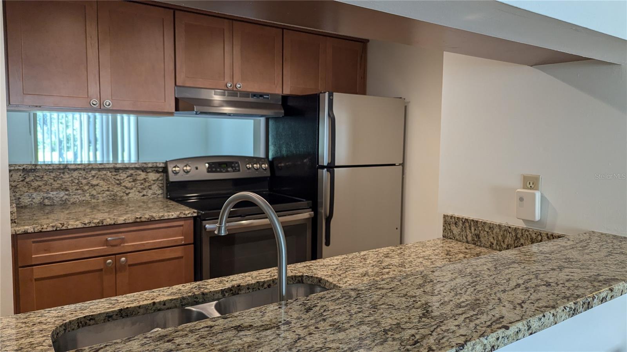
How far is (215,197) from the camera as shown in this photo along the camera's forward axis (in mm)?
3059

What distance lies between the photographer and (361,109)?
2975mm

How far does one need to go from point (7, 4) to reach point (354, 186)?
87.4 inches

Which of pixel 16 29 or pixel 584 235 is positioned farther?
pixel 16 29

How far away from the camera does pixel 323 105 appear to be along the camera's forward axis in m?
2.86

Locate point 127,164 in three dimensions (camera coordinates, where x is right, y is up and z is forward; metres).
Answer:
(-1.22, 0.07, 2.81)

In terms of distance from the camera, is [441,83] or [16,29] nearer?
[16,29]

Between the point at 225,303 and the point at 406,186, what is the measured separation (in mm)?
2325

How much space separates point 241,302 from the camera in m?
1.22

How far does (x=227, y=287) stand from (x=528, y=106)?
1193mm

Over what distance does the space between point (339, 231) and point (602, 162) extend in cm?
182

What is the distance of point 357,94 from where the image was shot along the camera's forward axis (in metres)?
3.39

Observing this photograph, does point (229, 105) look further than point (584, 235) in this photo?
Yes

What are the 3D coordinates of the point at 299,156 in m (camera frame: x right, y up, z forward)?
(-0.10, 0.14, 3.09)

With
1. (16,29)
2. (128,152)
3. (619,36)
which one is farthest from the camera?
(128,152)

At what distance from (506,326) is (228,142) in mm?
4076

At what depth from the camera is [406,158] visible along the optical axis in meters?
3.27

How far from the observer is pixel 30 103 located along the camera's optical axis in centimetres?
225

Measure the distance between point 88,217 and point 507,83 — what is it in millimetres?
2078

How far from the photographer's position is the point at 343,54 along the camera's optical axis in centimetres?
339

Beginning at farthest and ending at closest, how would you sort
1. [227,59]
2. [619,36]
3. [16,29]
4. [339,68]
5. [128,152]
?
1. [128,152]
2. [339,68]
3. [227,59]
4. [16,29]
5. [619,36]

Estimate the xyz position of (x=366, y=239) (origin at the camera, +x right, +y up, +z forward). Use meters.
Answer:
(0.39, -0.46, 3.11)

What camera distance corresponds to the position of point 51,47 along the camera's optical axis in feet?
7.52
